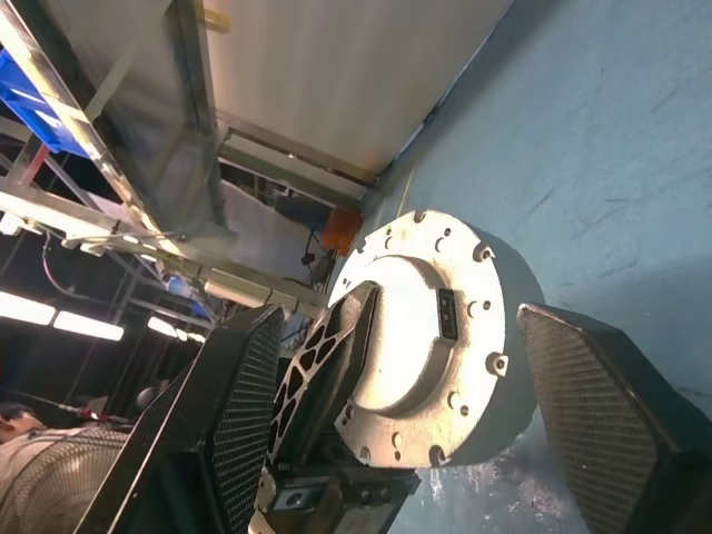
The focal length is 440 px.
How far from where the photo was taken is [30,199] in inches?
33.02

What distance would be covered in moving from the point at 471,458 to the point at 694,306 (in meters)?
0.109

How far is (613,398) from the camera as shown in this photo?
69 millimetres

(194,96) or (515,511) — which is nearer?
(515,511)

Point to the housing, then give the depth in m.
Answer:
[446, 324], 0.108 m

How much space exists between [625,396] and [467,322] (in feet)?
0.147

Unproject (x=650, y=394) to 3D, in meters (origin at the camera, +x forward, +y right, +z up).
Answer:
(0.066, 0.046, -0.019)

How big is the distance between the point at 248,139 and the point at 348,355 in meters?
0.992

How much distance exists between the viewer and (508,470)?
0.220 m

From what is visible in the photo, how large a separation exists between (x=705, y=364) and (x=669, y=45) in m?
0.170

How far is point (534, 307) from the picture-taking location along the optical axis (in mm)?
99

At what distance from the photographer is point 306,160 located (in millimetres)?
1060

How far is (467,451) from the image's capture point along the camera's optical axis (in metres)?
0.103

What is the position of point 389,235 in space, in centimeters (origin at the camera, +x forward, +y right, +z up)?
(15.0, 1.4, 1.1)

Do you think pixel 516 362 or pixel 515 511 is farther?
pixel 515 511

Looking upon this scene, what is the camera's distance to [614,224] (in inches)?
8.26

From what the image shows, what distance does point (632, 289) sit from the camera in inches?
7.26
